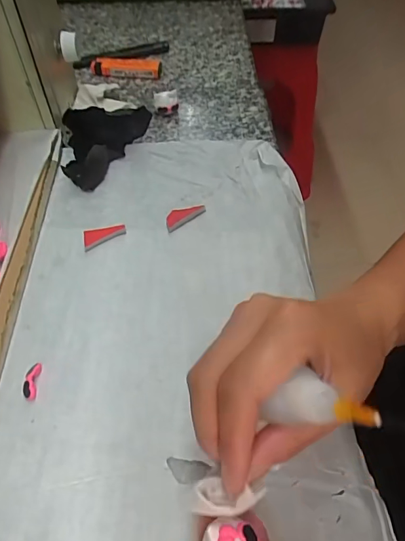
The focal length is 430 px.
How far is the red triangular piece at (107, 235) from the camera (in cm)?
34.3
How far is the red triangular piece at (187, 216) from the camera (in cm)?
35.7
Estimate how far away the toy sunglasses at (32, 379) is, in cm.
26.8
